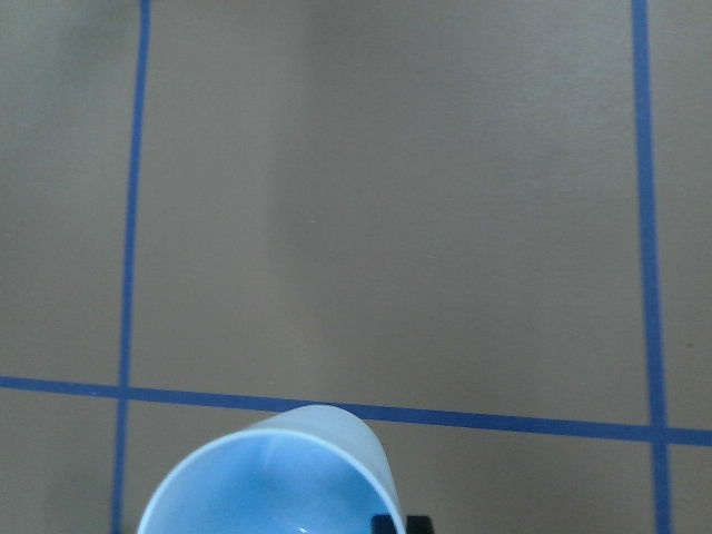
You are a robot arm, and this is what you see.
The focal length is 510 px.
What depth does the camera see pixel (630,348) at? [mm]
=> 330 millimetres.
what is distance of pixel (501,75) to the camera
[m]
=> 0.371 metres.
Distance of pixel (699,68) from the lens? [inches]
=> 13.3 inches.
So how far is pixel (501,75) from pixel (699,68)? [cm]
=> 12.7 centimetres.
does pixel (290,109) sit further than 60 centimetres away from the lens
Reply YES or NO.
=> NO.
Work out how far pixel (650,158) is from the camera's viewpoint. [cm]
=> 33.9 centimetres.
